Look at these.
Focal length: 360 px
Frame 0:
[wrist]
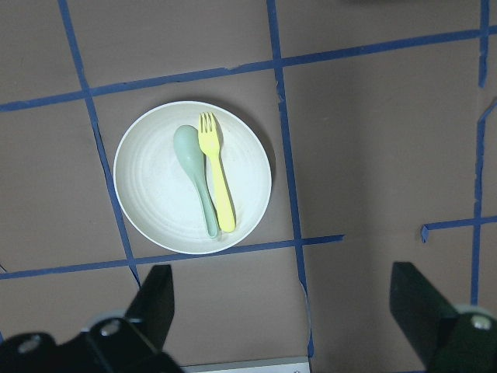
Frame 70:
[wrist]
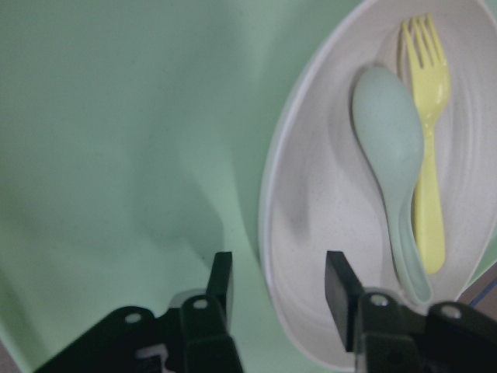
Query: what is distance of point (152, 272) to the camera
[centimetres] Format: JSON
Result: {"answer_cm": 14.8}
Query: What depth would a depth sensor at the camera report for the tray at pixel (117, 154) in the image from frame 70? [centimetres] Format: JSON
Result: {"answer_cm": 13.1}
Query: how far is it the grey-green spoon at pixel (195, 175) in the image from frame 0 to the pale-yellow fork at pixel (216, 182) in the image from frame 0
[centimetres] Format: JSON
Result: {"answer_cm": 2.9}
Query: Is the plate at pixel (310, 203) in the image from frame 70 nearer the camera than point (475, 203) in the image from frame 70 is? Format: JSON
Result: {"answer": true}
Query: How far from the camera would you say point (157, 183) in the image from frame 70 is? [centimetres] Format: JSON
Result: {"answer_cm": 14.1}
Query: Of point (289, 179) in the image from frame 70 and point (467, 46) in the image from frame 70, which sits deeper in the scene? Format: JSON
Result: {"answer": "point (467, 46) in the image from frame 70"}
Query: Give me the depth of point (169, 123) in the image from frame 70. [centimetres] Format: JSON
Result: {"answer_cm": 13.9}
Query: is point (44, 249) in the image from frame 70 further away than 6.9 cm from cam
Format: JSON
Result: {"answer": true}
